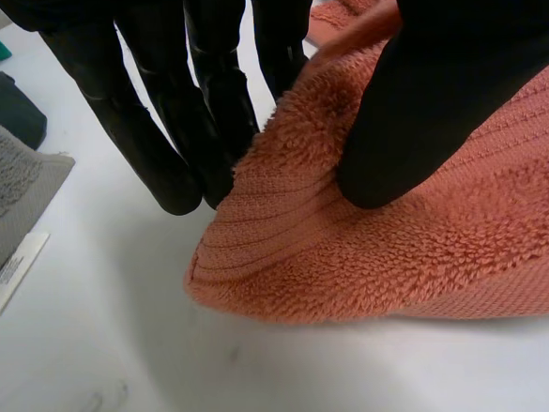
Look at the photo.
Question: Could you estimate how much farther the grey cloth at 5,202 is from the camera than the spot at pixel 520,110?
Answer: 6.7 cm

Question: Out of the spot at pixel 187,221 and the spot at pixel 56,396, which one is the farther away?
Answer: the spot at pixel 187,221

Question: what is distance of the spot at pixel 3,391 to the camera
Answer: 13.1 cm

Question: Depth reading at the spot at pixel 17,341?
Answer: 14.5 cm

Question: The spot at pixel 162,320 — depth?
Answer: 13.6 cm

